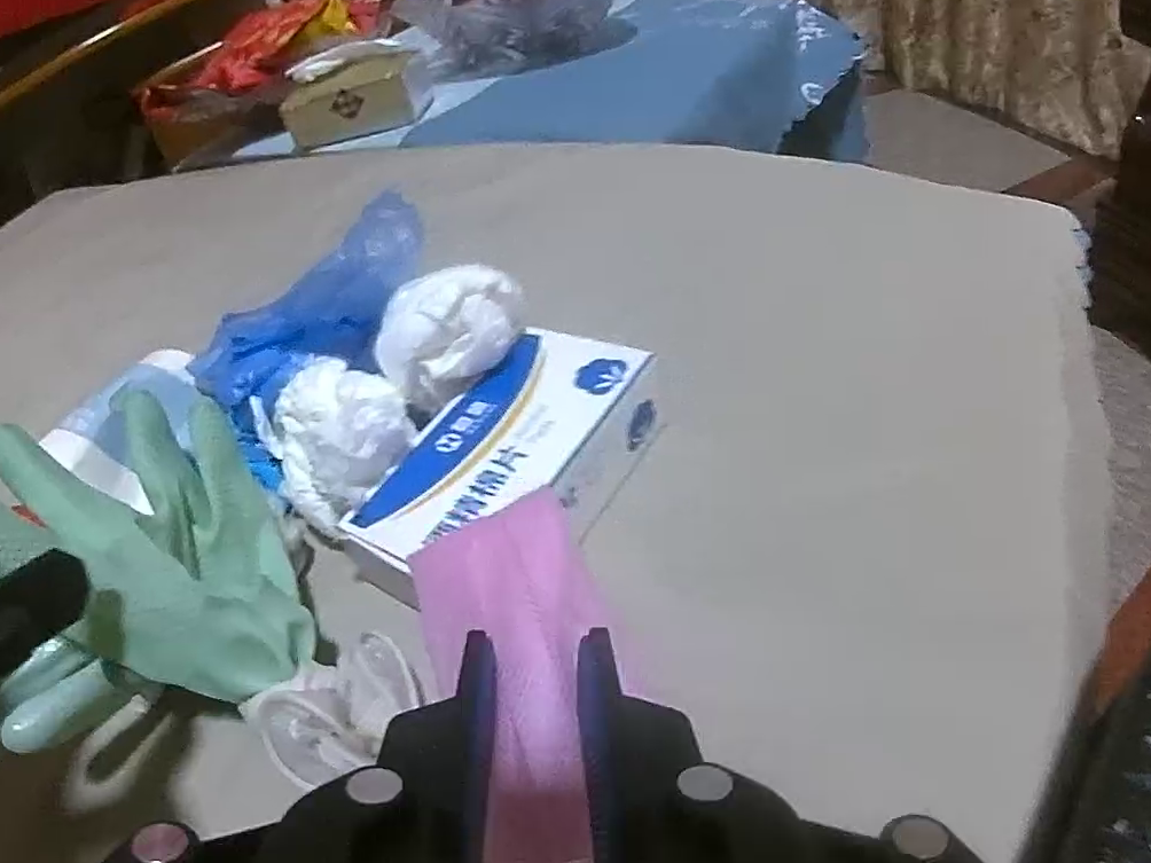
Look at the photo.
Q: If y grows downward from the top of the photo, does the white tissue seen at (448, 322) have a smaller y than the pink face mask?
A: Yes
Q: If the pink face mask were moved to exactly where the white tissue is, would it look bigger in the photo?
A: No
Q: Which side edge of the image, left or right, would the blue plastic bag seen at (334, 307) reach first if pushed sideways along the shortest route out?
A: Left
